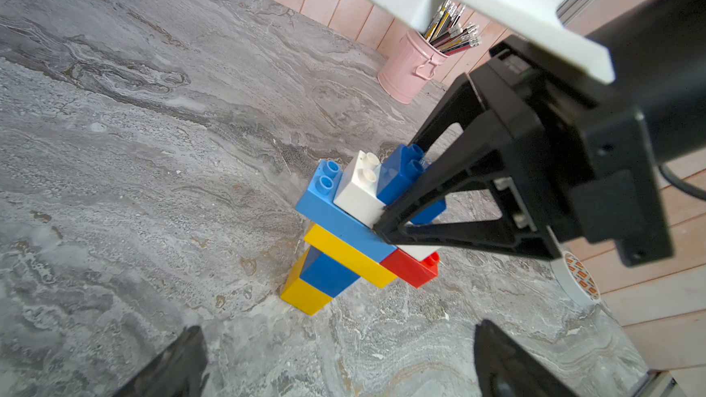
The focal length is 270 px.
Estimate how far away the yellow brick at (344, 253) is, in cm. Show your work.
Physical size ≈ 5.8 cm
Edge pixels: (308, 230), (389, 282)
Apparent size = sqrt((389 - 308)^2 + (282 - 230)^2) = 96 px
Distance = focal length * physical size / apparent size = 270 * 5.8 / 96 = 16.3 cm
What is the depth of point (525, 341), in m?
0.344
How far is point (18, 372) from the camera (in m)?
0.139
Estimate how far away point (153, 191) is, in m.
0.220
